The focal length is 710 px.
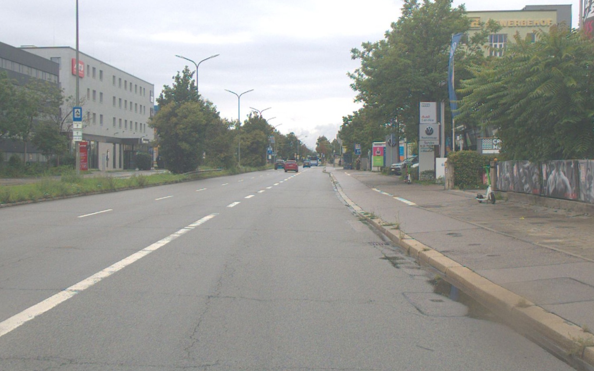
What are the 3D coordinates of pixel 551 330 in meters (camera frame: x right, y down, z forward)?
(2.39, 1.30, 6.79)

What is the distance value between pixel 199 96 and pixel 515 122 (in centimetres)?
3797

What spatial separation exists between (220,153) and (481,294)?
217 feet

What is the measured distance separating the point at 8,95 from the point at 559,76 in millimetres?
50126

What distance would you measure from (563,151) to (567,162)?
77 centimetres

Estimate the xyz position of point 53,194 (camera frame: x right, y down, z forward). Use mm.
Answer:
(-9216, 306, 26569)

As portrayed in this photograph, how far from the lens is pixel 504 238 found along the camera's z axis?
1394cm

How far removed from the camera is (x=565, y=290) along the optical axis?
8.87m

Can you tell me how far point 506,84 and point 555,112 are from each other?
3865mm

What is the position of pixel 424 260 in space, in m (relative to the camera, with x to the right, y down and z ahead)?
(2.15, 1.21, 12.12)

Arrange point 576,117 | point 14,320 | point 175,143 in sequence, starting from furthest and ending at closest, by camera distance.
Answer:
point 175,143
point 576,117
point 14,320

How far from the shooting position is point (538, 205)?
20.5 meters

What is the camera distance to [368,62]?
1795 inches

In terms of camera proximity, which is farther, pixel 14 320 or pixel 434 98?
pixel 434 98

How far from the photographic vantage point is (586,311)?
24.7ft

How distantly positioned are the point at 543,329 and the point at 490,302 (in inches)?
58.0

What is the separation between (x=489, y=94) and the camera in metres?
22.0

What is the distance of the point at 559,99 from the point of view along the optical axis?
58.5 feet

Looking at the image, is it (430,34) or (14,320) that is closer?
(14,320)

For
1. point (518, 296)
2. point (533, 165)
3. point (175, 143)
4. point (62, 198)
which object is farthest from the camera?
point (175, 143)

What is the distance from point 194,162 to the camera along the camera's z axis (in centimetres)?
5605

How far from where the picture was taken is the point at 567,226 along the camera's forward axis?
15.6 metres

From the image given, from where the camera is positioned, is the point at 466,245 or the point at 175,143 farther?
the point at 175,143
